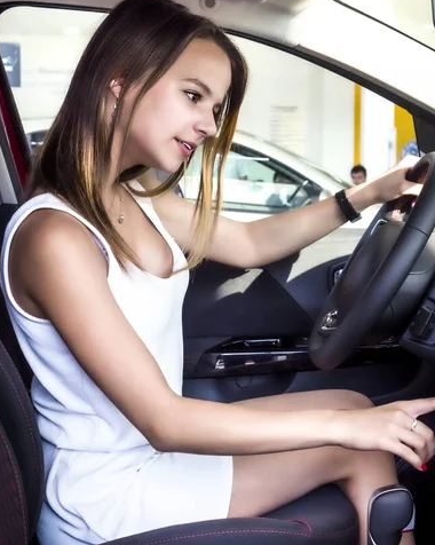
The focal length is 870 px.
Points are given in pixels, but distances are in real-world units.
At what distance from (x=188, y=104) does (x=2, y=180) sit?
811 millimetres

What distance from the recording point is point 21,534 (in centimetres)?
108

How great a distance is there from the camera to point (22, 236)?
3.85 feet

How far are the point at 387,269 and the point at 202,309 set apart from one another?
2.55 feet

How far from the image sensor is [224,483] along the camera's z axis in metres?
1.26

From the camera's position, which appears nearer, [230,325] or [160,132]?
[160,132]

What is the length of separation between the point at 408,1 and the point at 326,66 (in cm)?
39

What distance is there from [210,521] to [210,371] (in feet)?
2.49

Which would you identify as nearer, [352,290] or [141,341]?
[141,341]

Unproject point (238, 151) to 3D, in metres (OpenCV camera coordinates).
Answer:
(0.08, -0.47, 3.35)

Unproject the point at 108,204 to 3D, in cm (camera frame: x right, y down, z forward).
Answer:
(-17, -11, 135)

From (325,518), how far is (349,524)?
0.05 meters

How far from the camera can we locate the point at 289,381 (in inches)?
76.7

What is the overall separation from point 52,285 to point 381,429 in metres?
0.45

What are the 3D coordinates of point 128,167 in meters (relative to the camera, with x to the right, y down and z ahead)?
(-0.14, -0.17, 1.40)

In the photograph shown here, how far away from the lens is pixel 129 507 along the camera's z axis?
3.99 ft

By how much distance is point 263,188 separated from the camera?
3355 millimetres

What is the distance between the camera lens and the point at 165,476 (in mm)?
1246

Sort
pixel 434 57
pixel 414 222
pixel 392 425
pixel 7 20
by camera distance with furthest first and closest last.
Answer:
1. pixel 7 20
2. pixel 434 57
3. pixel 414 222
4. pixel 392 425

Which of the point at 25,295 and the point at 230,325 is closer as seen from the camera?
the point at 25,295

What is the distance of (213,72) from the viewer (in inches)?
52.6

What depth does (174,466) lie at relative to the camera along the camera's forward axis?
1.27 metres

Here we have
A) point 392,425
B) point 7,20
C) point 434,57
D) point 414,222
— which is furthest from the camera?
point 7,20
